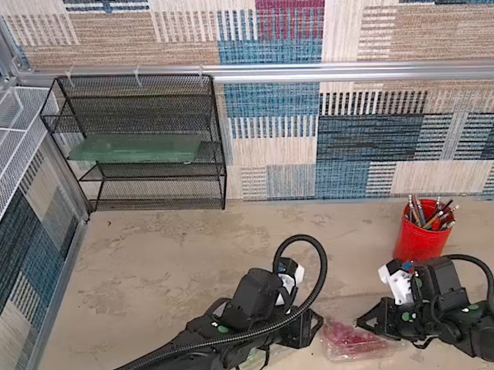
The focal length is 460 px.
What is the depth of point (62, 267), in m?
1.167
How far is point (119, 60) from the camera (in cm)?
94.7
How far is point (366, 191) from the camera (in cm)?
126.5
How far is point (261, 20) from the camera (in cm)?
88.9
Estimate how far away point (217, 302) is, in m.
0.684
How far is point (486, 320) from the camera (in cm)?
63.7
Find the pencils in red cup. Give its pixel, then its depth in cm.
(443, 217), 98.5 cm
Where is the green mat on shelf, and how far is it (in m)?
(99, 148), 0.993 m
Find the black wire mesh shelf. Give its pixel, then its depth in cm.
(147, 144), 100.8 cm
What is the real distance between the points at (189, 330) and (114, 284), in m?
0.538
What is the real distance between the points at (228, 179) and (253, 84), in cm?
27.2
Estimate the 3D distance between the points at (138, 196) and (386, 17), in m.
0.763
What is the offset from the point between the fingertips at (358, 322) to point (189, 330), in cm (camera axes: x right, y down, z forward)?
-27.2, -3.6, -27.2
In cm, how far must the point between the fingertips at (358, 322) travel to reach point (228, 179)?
53.4
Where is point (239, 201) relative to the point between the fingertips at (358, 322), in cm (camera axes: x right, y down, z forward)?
-26.9, -27.5, 37.5
